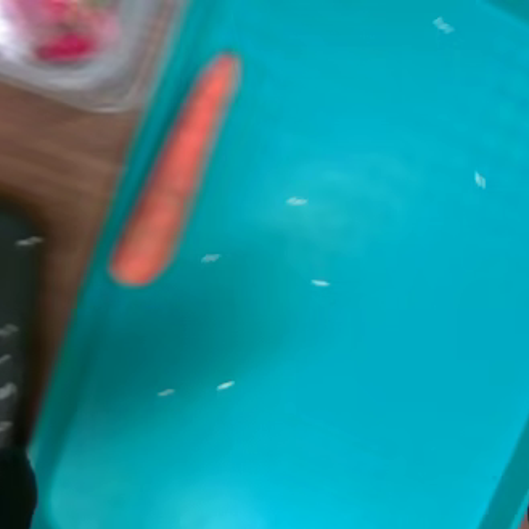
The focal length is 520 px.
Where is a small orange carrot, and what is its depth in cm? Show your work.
Position in the image: (145, 250)
Endpoints: (128, 284), (236, 58)
Size in pixels = sqrt((236 - 128)^2 + (284 - 58)^2) = 250 px
Real size: about 13.0 cm
Distance = focal length * real size / size in pixels = 520 * 13.0 / 250 = 27.0 cm
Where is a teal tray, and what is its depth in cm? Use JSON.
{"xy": [312, 396], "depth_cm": 31.5}
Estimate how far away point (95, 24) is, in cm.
25.6
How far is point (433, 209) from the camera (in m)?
0.307
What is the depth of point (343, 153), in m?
0.293
